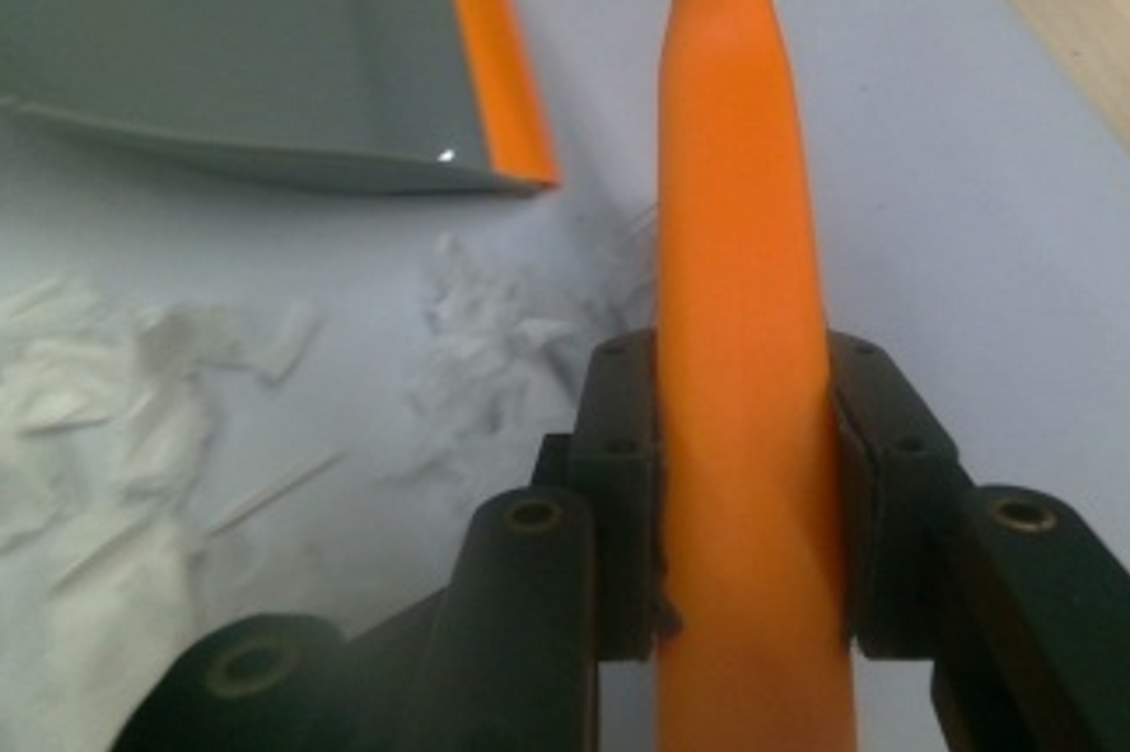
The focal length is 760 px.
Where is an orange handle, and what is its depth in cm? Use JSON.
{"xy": [753, 666], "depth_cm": 7.7}
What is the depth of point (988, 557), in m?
0.063
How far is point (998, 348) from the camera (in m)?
0.189
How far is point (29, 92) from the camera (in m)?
0.171
